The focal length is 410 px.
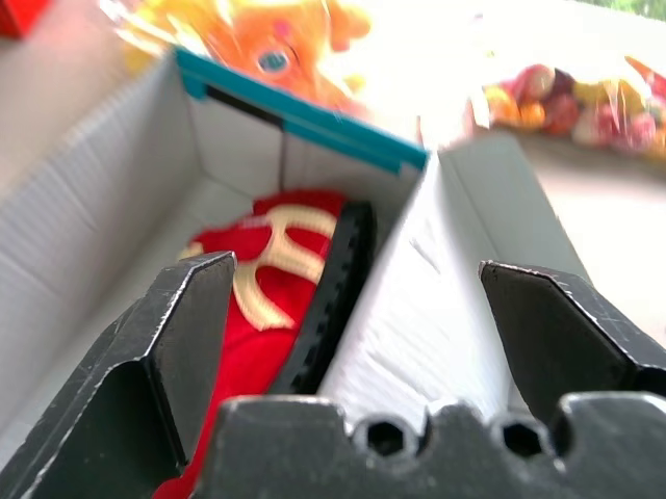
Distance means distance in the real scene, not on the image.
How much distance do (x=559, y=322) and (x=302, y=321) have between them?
0.147 metres

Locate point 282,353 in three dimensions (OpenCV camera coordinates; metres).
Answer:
(-0.022, 0.051, 0.199)

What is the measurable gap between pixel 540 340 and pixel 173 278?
6.9 cm

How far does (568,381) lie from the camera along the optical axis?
2.72 inches

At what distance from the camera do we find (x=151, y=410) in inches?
2.39

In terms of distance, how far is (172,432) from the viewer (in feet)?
0.209

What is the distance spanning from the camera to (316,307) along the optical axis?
0.207 metres

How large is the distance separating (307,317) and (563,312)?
146 mm

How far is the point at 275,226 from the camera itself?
23.7 centimetres

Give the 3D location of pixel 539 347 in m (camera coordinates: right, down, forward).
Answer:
(0.040, 0.019, 0.077)

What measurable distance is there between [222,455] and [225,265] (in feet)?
0.172

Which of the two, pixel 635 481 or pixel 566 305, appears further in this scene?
pixel 566 305

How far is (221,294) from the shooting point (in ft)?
0.293

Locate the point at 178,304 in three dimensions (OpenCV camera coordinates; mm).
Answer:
(-24, 9, 66)

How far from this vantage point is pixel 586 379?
0.065 metres

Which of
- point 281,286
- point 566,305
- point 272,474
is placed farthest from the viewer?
point 281,286

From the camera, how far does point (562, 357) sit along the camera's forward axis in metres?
0.071

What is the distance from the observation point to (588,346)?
2.53 inches

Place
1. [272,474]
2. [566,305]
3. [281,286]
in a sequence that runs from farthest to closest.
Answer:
1. [281,286]
2. [566,305]
3. [272,474]

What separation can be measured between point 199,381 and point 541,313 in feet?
0.211

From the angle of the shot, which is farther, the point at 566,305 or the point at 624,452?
the point at 566,305

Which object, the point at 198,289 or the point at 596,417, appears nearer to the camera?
the point at 596,417
